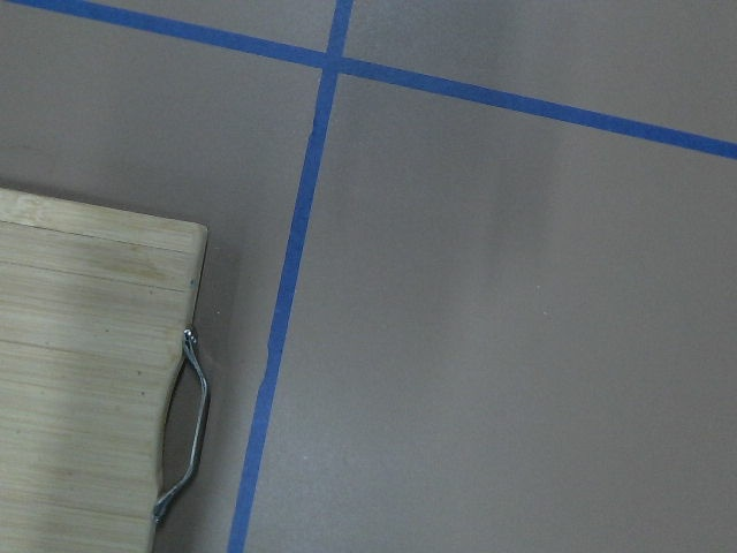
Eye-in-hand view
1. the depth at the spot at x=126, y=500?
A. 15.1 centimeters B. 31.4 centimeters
B
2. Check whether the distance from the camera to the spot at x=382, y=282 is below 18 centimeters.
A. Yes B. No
B
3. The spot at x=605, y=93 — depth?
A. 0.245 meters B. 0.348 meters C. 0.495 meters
B
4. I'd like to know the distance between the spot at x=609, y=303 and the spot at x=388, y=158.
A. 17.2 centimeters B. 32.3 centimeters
A
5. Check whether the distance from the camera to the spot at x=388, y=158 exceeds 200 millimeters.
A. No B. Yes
B
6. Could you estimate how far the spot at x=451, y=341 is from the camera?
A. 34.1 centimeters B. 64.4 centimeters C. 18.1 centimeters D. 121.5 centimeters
A
